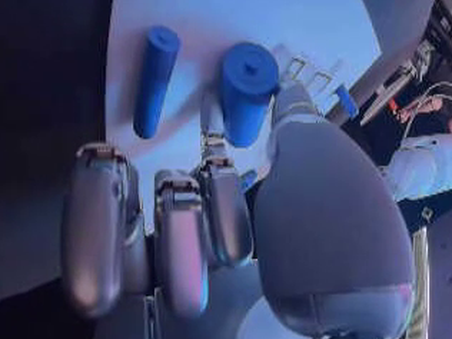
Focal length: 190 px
the thin rod seen at [155, 82] length estimate (cm): 4.9
the thin rod seen at [155, 82] distance to camera (cm): 7.7
